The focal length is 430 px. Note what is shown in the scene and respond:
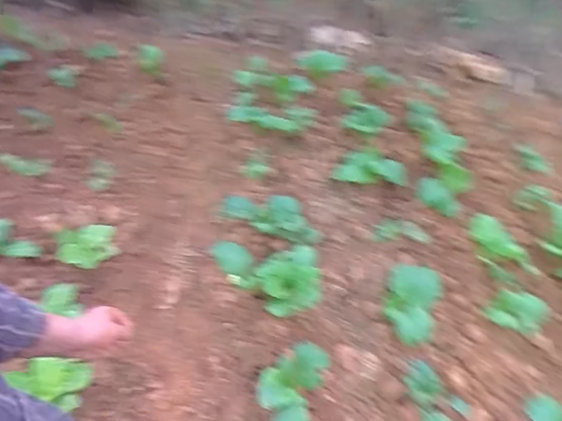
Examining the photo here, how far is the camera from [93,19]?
7.641ft

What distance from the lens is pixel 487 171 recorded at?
1.71m

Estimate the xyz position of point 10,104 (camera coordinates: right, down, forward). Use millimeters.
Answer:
(-1125, -441, 1770)

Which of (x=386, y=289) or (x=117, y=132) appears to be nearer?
(x=386, y=289)

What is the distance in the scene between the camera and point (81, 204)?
1.53m

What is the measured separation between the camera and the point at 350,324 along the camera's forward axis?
4.322ft

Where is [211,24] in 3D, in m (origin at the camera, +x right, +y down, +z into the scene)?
(-0.392, -1.045, 2.390)

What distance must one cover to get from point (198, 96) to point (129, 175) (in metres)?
0.61

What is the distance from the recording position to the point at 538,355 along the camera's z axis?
1258 mm

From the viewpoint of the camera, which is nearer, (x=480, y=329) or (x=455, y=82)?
(x=480, y=329)

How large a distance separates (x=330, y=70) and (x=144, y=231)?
3.844 feet

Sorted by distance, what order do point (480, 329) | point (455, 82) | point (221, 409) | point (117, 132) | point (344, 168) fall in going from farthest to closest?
point (455, 82)
point (117, 132)
point (344, 168)
point (480, 329)
point (221, 409)

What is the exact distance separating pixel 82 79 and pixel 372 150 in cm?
129.5

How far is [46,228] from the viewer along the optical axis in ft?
4.55

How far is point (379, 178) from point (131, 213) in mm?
921

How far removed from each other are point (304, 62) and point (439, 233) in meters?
1.11

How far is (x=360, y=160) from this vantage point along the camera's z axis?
161.2 centimetres

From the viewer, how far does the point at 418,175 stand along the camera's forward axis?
5.316 feet

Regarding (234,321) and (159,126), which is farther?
(159,126)

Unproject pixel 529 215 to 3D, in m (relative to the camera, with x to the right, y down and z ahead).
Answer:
(0.916, 0.020, 1.571)

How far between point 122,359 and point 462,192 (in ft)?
4.25

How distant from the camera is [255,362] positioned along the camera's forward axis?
1.21 m

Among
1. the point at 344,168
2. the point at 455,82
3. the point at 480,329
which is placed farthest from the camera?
the point at 455,82
